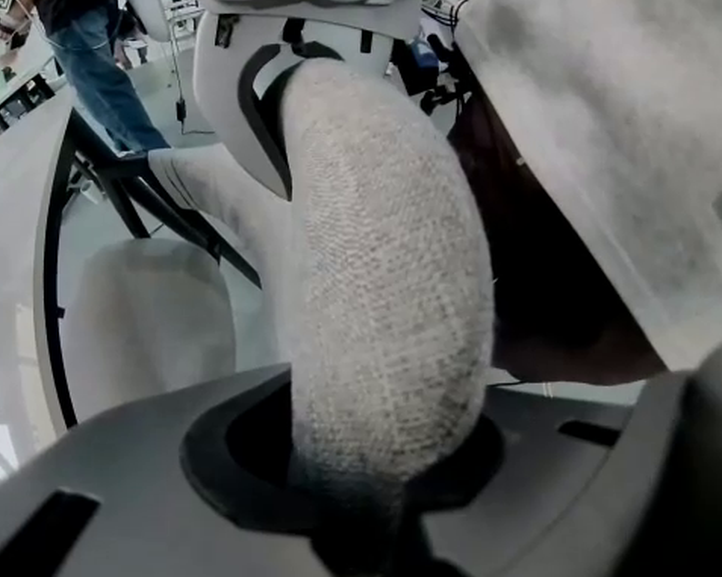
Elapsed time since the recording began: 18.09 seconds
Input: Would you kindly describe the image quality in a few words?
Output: Somewhat soft, with muted colours.
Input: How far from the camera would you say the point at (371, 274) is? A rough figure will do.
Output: 13 centimeters
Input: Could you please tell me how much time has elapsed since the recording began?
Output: 18.09 seconds have elapsed since the recording began.
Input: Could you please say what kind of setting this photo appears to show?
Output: It appears to be an indoor workspace with tables and a pale floor.
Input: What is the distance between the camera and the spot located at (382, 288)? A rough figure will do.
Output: 13 centimeters
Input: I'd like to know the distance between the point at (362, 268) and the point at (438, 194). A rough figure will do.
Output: 6 centimeters
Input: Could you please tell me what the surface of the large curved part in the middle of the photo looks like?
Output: It is covered in a light grey, woven-looking fabric.
